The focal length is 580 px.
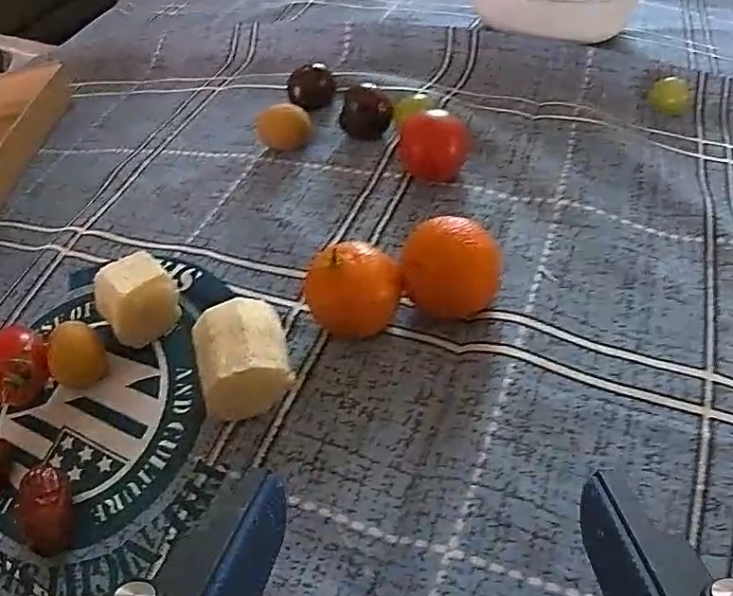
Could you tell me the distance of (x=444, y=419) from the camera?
0.605 feet

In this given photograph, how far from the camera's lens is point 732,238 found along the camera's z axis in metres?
0.214

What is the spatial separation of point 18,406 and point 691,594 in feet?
0.812

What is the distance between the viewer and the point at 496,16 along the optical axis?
13.45 inches

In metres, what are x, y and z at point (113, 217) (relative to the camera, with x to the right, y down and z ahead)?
(-0.134, -0.043, 0.287)

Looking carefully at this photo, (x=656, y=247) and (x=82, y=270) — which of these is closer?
(x=656, y=247)

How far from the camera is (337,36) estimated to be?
0.362m

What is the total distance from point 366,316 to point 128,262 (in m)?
0.103

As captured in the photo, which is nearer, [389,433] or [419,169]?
[389,433]

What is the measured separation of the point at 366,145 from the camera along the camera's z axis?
29.4cm

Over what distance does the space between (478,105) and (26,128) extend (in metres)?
0.294

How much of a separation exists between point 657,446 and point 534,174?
0.139m

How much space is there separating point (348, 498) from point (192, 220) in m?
0.163

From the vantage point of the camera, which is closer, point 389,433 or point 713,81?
point 389,433

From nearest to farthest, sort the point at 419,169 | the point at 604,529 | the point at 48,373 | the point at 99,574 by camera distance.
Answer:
the point at 604,529
the point at 99,574
the point at 48,373
the point at 419,169

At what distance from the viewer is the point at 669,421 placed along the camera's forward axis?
0.170 m

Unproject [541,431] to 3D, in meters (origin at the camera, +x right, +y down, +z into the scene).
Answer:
(0.055, 0.042, 0.175)

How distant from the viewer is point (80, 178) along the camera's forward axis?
0.322 meters

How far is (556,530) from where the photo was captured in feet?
0.505

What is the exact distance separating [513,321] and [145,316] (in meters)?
0.140

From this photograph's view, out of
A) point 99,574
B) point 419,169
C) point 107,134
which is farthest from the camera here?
point 107,134

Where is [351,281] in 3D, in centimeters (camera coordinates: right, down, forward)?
(-0.5, -0.5, 19.5)

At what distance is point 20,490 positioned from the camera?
6.80 inches
